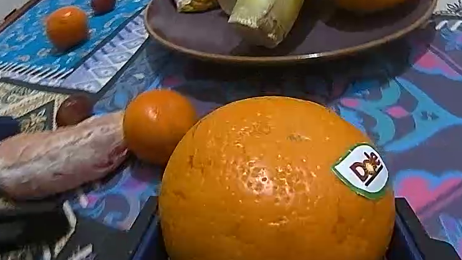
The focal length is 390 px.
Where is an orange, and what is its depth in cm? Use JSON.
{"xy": [266, 232], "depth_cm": 8.3}
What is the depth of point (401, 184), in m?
0.143
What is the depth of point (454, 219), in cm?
12.7
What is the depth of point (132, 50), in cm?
25.4
